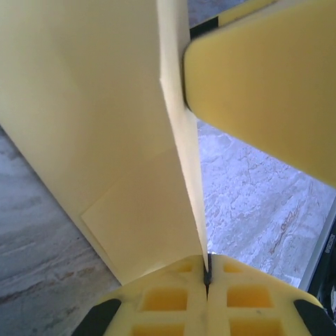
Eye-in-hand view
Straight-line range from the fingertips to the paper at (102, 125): 5.8 centimetres.
